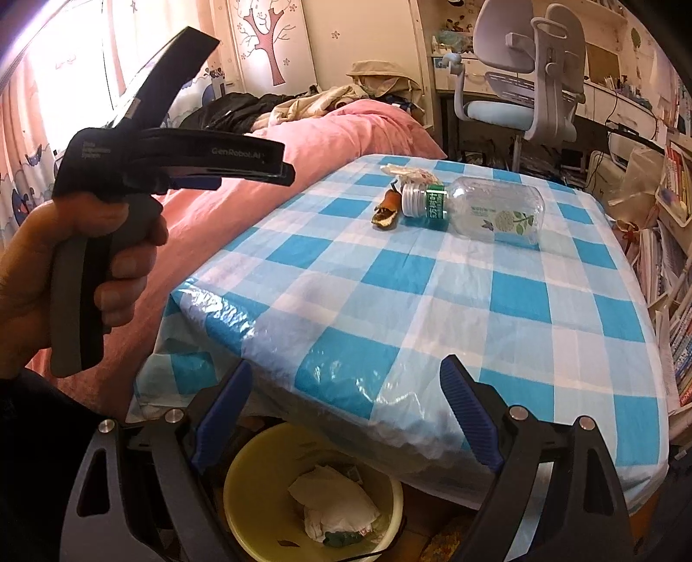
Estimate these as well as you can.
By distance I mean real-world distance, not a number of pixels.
<question>How far is pixel [456, 276] located from pixel [275, 66]?</question>
<answer>approx 178.0 cm</answer>
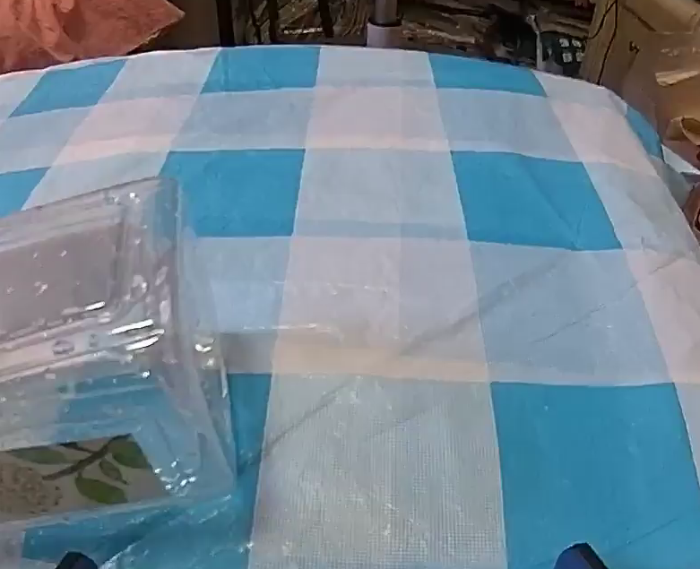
<question>How far is pixel [548, 332] located from pixel [539, 32]?</question>
<answer>approx 130.1 cm</answer>
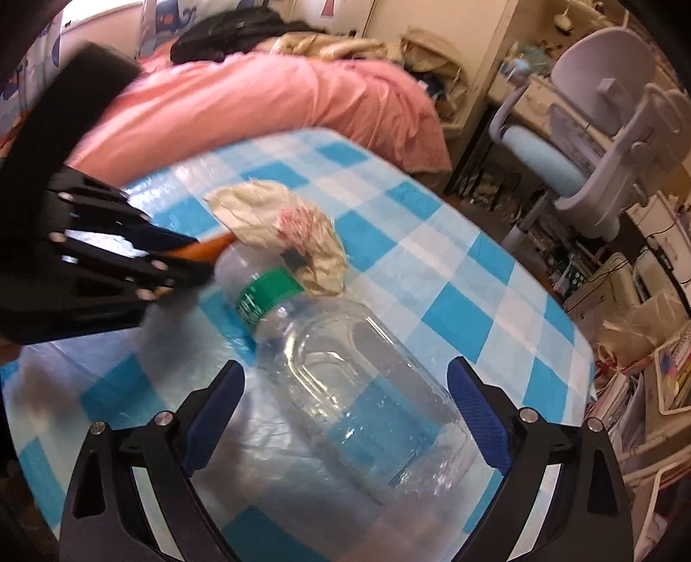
<question>How far is pixel [519, 356] located from pixel [375, 333]?</question>
<answer>approx 16.3 cm</answer>
